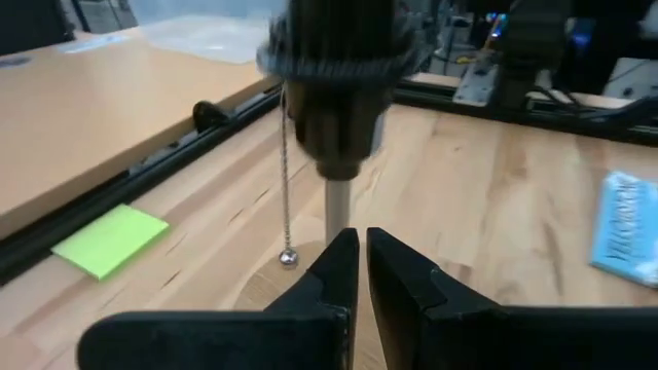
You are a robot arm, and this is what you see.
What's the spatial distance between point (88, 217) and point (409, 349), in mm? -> 373 millimetres
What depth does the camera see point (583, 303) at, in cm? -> 25.6 centimetres
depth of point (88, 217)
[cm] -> 33.3 centimetres
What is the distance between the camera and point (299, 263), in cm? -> 29.4 centimetres
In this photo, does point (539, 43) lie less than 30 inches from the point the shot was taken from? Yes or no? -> yes
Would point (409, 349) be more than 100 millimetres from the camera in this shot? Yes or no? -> no
